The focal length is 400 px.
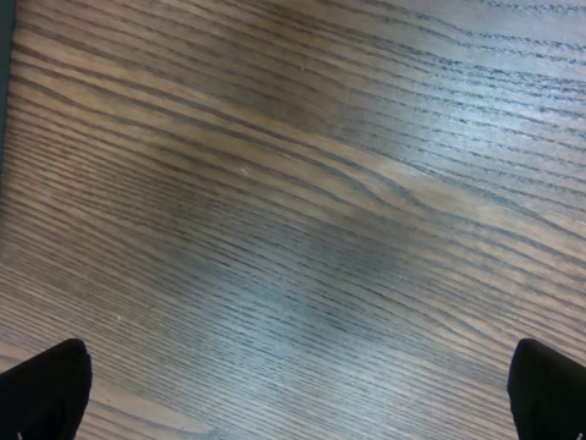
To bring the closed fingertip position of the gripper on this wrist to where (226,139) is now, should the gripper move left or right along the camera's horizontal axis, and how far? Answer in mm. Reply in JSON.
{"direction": "left", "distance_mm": 28}

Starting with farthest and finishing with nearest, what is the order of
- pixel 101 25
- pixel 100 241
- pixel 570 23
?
1. pixel 100 241
2. pixel 101 25
3. pixel 570 23

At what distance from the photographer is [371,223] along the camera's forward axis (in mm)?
170

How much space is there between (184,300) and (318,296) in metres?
0.07

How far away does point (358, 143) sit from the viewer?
162 millimetres

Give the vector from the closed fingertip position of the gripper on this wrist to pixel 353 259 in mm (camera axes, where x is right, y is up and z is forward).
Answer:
(28, 16, 80)

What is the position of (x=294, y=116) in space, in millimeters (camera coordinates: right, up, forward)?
(1, 42, 162)

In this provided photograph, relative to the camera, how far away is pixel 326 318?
0.18 m

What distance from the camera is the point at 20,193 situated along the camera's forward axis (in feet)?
0.63

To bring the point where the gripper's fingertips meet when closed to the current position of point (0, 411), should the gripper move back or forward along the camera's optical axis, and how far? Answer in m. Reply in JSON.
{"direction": "back", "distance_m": 0.026}

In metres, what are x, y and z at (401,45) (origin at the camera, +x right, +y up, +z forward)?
(0.041, 0.066, 0.149)

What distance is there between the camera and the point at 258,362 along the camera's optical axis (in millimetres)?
198

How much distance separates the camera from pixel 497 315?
17.3cm

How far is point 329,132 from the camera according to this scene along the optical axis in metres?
0.16

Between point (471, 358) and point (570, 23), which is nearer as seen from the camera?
point (570, 23)

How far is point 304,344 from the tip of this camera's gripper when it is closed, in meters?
0.10

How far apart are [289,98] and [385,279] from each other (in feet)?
0.29

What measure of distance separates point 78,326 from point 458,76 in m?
0.22

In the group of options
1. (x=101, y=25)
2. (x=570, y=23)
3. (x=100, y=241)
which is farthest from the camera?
(x=100, y=241)

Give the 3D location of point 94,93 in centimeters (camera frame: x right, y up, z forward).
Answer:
(-8.6, 5.5, 17.2)

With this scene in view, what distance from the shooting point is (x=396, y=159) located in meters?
0.16

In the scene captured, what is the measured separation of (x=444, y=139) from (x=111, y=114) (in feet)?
0.46

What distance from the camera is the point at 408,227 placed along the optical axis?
16.8 cm

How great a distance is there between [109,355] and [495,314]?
7.61 inches

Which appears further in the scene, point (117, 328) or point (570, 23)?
point (117, 328)

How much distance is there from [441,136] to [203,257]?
11.6 centimetres
